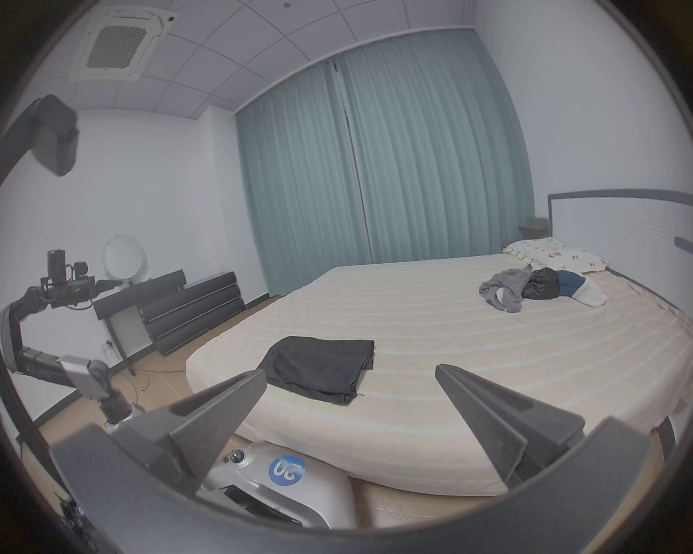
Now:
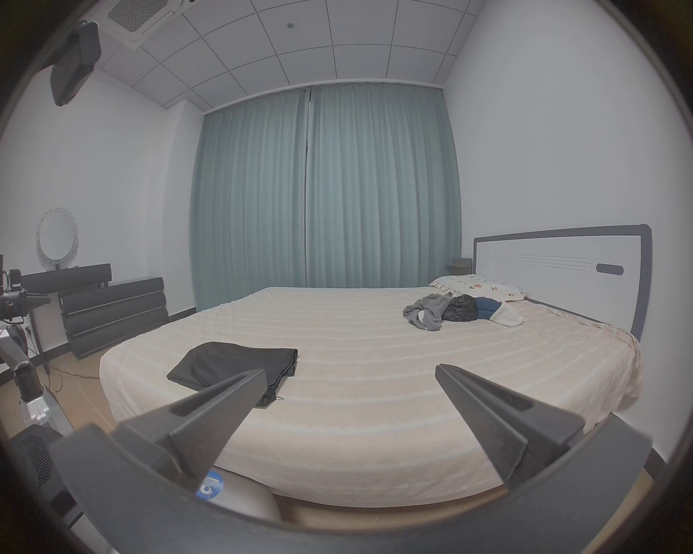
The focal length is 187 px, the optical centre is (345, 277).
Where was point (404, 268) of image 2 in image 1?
[473, 233]
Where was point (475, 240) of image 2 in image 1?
[549, 197]
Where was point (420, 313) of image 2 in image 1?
[499, 291]
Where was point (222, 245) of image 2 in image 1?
[284, 233]
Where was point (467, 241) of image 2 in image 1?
[539, 197]
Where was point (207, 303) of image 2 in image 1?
[279, 288]
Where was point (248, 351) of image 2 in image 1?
[326, 344]
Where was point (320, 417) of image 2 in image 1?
[401, 415]
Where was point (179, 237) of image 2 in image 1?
[242, 232]
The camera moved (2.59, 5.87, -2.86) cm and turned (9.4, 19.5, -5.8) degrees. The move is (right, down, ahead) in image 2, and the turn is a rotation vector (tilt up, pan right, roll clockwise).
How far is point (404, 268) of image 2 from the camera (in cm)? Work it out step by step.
Same point in image 1: (473, 233)
Lens distortion: too large to triangulate
Estimated depth ≈ 192.2 cm
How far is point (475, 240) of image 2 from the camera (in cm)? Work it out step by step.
Same point in image 1: (549, 197)
Lens distortion: too large to triangulate
Estimated depth ≈ 150.7 cm
